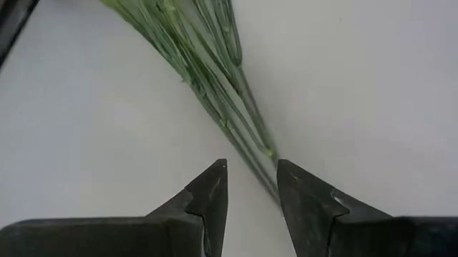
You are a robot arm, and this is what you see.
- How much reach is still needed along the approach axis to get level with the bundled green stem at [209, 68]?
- Approx. 39 mm.
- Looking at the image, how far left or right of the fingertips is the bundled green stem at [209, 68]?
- Left 23 mm.
